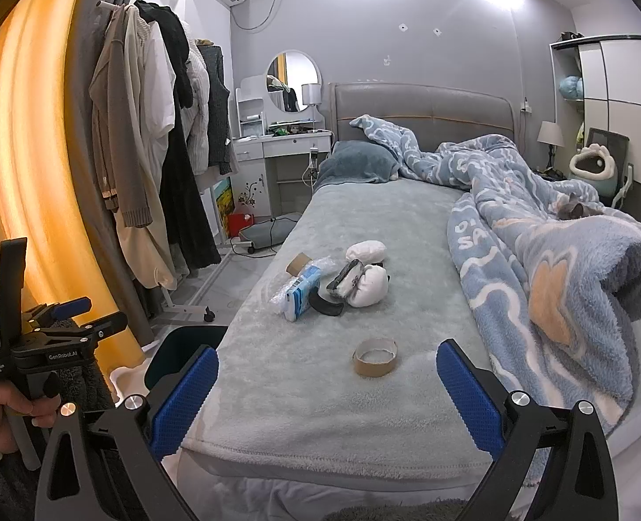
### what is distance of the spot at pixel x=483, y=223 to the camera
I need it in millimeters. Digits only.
528

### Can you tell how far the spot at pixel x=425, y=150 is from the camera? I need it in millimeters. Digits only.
1713

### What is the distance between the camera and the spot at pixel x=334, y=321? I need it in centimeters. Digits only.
35.8

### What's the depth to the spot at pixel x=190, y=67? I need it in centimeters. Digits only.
83.1

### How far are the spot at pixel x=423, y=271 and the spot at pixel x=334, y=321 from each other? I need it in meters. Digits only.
0.200

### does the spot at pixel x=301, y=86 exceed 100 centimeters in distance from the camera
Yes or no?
Yes

